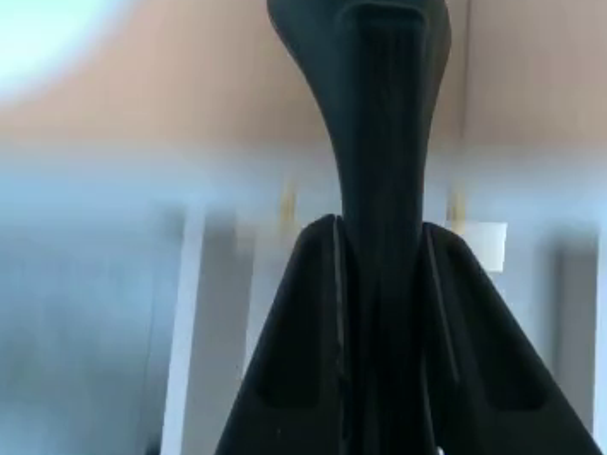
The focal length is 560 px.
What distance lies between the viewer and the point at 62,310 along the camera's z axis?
1.048m

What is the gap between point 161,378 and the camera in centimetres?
97.1

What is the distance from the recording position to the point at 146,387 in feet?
3.223

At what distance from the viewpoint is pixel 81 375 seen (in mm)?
1023

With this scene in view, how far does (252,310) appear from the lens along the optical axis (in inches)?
22.93

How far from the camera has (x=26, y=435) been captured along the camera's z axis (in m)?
1.037

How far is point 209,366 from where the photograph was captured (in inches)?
20.70

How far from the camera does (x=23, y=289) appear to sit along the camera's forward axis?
3.533 ft
